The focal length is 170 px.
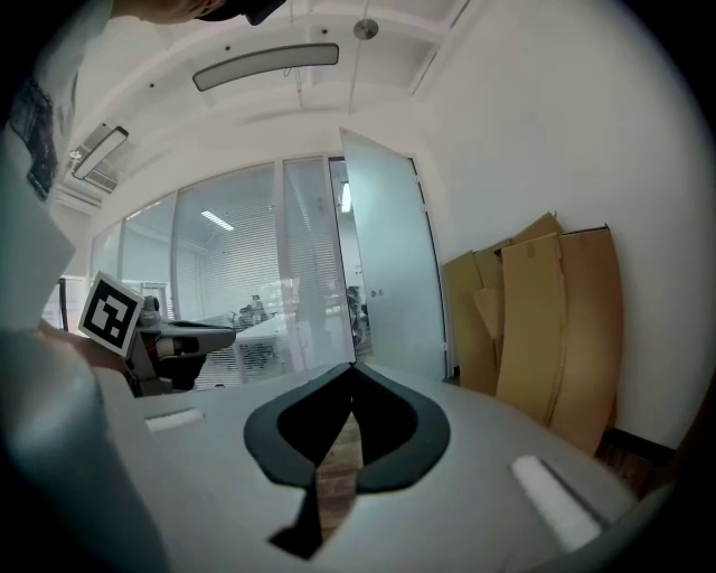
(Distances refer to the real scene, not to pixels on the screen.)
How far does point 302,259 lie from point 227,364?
3.517ft

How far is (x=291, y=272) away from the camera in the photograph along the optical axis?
47.85 inches

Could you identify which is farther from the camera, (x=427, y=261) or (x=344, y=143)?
(x=427, y=261)

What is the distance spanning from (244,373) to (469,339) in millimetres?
1722

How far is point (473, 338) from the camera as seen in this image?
38.59 inches

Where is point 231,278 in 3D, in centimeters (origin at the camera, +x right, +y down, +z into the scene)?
(-97.6, -2.6, 114.0)

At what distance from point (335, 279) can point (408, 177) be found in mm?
1156

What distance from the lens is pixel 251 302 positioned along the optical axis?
115.9 centimetres

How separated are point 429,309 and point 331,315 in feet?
2.686

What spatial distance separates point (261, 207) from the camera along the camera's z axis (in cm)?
119.6

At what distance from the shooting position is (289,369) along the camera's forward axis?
3.865ft

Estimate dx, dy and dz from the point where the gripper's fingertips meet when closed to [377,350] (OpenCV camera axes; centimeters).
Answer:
(13.1, 36.1, 85.4)

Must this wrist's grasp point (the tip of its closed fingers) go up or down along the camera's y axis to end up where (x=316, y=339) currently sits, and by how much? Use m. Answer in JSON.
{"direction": "down", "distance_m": 0.390}

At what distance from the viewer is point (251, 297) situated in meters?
1.161

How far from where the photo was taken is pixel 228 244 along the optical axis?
114.6cm

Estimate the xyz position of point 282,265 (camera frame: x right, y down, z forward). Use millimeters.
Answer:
(-556, -117, 1205)

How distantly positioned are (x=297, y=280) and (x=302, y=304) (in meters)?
0.190

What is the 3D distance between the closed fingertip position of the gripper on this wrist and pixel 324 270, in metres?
1.190

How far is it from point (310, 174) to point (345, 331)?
52.44 inches

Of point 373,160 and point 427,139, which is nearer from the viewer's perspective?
point 373,160

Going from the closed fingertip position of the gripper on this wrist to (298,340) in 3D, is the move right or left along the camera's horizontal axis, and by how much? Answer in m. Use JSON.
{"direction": "left", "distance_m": 0.430}

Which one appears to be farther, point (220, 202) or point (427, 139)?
point (427, 139)

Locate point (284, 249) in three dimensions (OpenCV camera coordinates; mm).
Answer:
(-545, -246, 1213)

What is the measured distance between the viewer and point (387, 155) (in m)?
1.252

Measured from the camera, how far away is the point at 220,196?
1.142 meters
